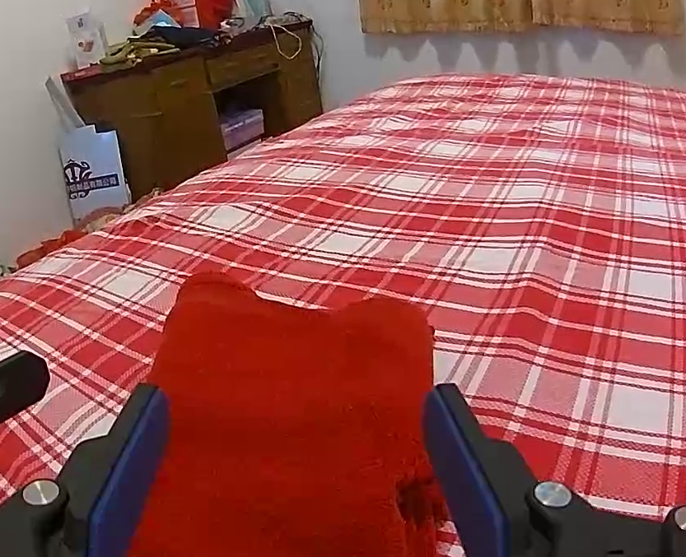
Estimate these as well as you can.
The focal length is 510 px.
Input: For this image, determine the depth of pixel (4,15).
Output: About 151.2 cm.
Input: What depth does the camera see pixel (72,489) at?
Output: About 7.6 cm.
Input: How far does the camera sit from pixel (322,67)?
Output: About 253.6 cm.
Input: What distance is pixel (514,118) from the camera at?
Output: About 91.3 cm.
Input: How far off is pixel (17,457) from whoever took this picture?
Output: About 30.3 cm.
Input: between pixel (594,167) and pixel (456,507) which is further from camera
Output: Pixel (594,167).
